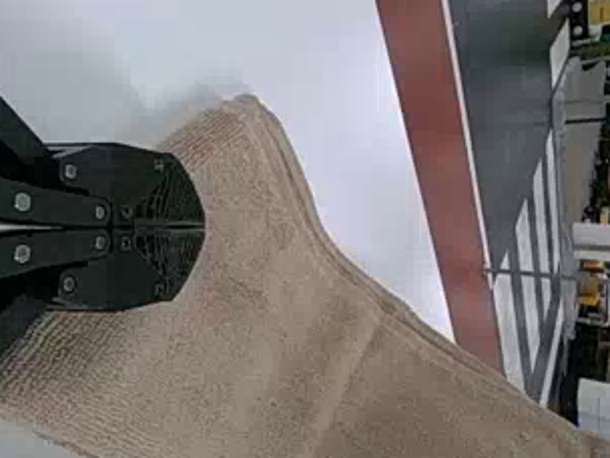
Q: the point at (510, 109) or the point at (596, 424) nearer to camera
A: the point at (510, 109)
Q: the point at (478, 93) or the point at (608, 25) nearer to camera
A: the point at (478, 93)
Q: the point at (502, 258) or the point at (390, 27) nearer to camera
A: the point at (390, 27)
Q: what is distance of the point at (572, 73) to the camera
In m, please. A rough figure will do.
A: approximately 6.9 m
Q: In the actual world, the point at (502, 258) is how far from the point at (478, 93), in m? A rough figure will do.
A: approximately 1.6 m
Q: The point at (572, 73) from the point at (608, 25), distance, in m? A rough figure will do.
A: approximately 1.1 m
